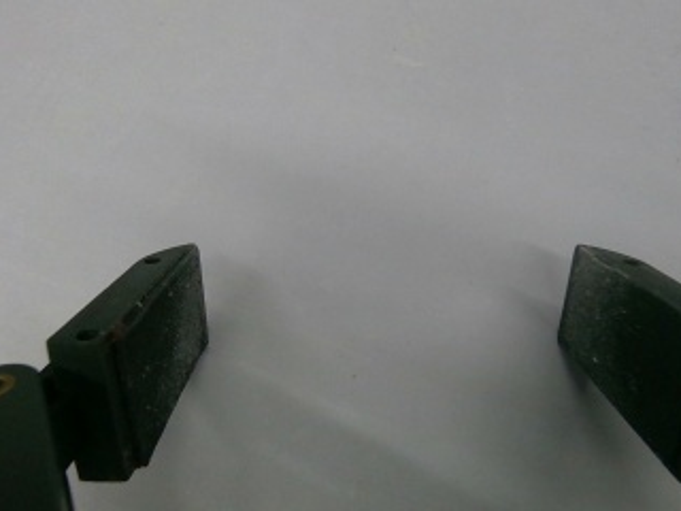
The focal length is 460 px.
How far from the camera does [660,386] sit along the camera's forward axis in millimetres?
67

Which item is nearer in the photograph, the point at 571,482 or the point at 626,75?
the point at 571,482

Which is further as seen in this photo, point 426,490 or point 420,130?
point 420,130

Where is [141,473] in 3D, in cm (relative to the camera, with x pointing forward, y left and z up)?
(9.1, 3.9, -4.3)

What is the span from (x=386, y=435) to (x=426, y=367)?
1.7 centimetres

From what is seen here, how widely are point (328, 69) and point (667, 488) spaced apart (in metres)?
0.131

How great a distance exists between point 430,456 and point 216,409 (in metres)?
0.045

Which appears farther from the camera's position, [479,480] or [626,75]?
[626,75]

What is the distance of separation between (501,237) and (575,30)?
0.268 feet

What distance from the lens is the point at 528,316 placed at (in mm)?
105

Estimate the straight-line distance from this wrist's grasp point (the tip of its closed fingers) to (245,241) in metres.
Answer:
0.034

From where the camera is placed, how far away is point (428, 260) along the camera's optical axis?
11.1 centimetres

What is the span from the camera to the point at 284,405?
0.097 metres

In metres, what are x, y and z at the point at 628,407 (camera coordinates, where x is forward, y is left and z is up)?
(0.073, -0.046, -0.024)

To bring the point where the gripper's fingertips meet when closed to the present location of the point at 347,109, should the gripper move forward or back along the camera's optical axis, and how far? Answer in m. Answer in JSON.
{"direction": "forward", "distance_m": 0.019}

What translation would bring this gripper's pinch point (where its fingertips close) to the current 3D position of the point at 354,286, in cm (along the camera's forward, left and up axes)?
(-0.4, 0.6, -0.1)

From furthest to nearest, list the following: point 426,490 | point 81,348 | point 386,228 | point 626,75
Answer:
point 626,75 → point 386,228 → point 426,490 → point 81,348

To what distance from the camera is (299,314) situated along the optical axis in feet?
0.346

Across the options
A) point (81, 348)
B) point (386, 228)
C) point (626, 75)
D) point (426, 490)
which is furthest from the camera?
point (626, 75)

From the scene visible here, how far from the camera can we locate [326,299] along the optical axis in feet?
0.351

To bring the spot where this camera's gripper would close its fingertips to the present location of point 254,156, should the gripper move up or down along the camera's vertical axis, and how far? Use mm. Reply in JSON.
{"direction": "up", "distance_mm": 33}

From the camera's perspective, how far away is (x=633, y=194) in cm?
11.9

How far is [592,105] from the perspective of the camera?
0.132 meters

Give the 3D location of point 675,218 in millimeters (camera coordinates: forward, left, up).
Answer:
(116, -85, 9)

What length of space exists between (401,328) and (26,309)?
0.086m

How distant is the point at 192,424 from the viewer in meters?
0.095

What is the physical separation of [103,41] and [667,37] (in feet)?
0.581
